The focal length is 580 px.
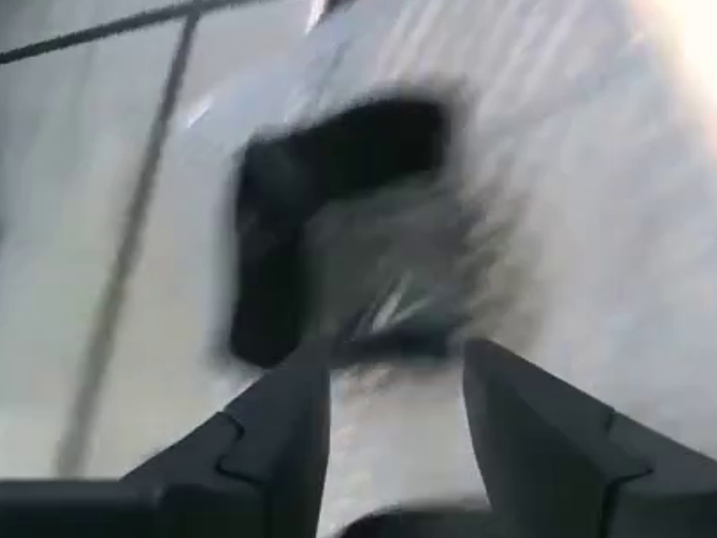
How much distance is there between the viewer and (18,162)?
2.420 m

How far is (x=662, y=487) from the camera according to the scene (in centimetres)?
5.7

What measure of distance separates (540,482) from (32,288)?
93.92 inches

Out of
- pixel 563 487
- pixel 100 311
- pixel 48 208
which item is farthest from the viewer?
pixel 48 208

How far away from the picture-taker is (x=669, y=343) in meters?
0.278

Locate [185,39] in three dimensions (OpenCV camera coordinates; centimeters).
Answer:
(-63.1, -83.3, 207.2)

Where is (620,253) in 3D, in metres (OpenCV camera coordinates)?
(0.136, -0.008, 0.300)

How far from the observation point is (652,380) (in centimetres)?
27.8

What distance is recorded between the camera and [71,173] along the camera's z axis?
2.193 m

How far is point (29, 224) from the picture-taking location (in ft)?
7.369

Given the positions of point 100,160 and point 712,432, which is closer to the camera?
point 712,432

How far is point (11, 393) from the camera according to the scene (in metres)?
2.010

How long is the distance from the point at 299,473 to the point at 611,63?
0.331m

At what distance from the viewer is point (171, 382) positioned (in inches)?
64.60

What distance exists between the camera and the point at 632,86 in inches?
12.62

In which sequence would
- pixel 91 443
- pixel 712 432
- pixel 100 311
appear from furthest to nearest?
1. pixel 100 311
2. pixel 91 443
3. pixel 712 432

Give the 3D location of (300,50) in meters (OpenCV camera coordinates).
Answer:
(-0.027, -0.101, 0.265)

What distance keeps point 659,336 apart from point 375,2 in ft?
0.677

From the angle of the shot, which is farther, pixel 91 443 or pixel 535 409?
pixel 91 443

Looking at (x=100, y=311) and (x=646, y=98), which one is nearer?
(x=646, y=98)

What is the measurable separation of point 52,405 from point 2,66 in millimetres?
1858

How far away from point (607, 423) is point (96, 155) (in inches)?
92.63

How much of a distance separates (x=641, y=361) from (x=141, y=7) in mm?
2493
